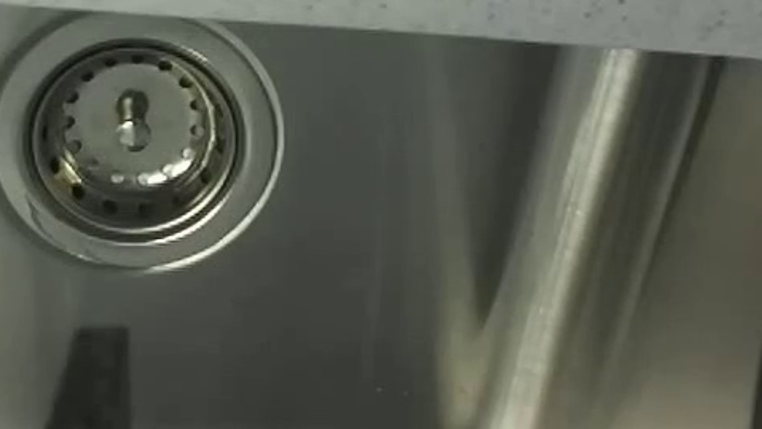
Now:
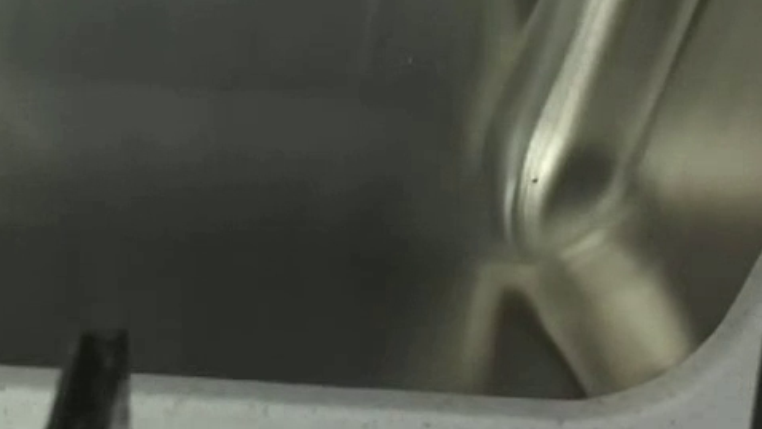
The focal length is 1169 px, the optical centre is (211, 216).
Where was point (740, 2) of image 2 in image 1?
[653, 357]
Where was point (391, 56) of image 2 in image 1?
[361, 386]
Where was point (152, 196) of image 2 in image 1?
out of view
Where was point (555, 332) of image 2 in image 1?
out of view
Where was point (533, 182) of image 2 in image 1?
out of view
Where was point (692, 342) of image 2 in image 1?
out of view
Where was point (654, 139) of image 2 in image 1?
out of view
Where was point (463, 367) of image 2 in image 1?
out of view
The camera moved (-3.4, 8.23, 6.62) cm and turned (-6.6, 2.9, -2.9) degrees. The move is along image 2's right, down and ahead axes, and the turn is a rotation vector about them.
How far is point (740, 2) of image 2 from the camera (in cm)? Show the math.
Same point in image 1: (653, 357)
Lens distortion: small
Corrected for the turn = (653, 357) rotated by (6.6, -2.9, 2.9) degrees = (579, 241)
Shift in y = 241 - 2 = 239 px
Pixels from centre = 241 - 216 = 25 px
Depth = (focal length × move down - pixels from centre × move ahead) / shift = (1169 × 8.23 - 25 × 6.62) / 239 = (9620.87 - 165.5) / 239 = 9455.37 / 239 = 39.6 cm
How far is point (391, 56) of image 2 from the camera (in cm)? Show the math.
Same point in image 1: (361, 386)
Lens distortion: small
Corrected for the turn = (361, 386) rotated by (6.6, -2.9, 2.9) degrees = (295, 255)
Shift in y = 255 - 56 = 199 px
Pixels from centre = 255 - 216 = 39 px
Depth = (focal length × move down - pixels from centre × move ahead) / shift = (1169 × 8.23 - 39 × 6.62) / 199 = (9620.87 - 258.18) / 199 = 9362.69 / 199 = 47.0 cm
